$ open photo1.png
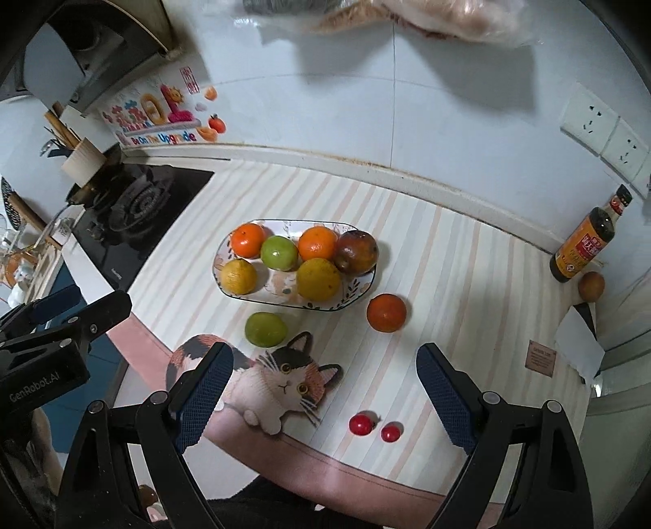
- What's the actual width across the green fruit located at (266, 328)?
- 6.2 cm
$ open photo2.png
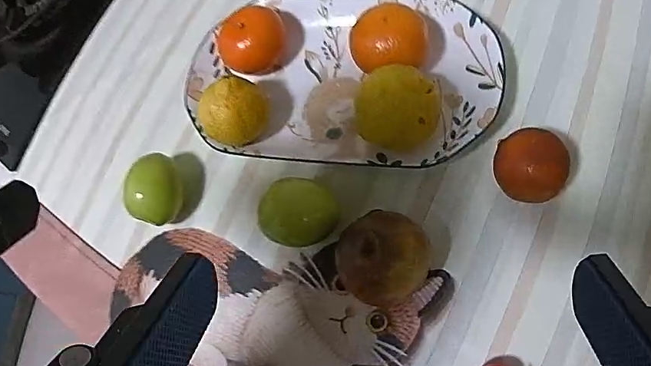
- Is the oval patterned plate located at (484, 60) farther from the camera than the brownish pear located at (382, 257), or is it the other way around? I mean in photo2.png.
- The oval patterned plate, it's more distant.
